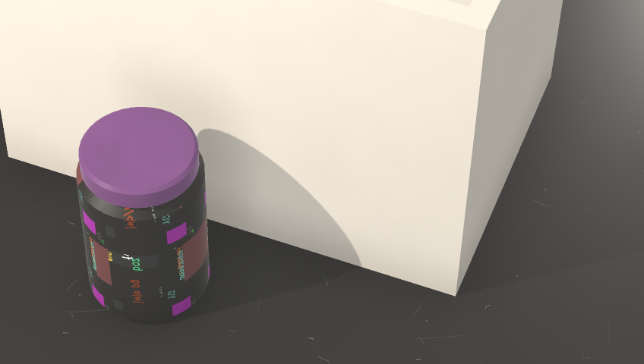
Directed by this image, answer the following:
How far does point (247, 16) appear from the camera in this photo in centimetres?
98.8

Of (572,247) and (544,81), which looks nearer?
(572,247)

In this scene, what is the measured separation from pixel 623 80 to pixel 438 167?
249 mm

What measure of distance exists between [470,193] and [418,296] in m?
0.090

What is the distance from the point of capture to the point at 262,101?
1033 mm

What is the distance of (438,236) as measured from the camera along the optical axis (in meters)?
1.060

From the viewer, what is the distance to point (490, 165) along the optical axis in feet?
3.529

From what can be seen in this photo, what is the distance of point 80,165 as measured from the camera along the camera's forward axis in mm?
1005

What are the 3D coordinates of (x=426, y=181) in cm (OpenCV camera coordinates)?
(5.9, 0.0, 103.0)

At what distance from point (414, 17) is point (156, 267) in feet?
0.708

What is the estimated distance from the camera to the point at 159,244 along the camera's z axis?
102.1 centimetres

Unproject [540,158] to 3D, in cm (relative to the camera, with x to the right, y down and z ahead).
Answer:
(14.0, -1.5, 117.0)

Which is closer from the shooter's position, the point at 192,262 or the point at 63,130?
the point at 192,262

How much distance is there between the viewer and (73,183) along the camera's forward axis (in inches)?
45.25

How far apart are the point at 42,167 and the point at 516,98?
0.303 meters

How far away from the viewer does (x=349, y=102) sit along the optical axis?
100.7cm

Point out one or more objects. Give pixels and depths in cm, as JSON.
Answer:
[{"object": "jar", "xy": [143, 213], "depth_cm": 100.3}]

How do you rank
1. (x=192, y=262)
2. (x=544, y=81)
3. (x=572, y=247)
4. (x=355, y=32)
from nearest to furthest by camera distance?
(x=355, y=32)
(x=192, y=262)
(x=572, y=247)
(x=544, y=81)
